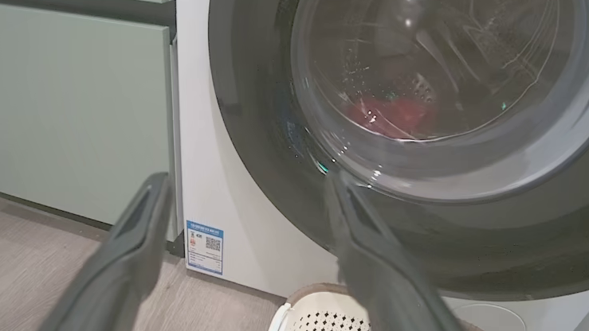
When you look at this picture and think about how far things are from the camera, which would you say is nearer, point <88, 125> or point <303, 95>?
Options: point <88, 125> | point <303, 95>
point <303, 95>
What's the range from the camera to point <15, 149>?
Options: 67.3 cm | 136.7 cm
67.3 cm
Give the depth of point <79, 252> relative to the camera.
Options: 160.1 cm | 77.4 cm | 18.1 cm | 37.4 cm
77.4 cm
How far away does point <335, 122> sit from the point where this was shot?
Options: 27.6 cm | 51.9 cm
51.9 cm
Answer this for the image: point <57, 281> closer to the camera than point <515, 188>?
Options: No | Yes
No
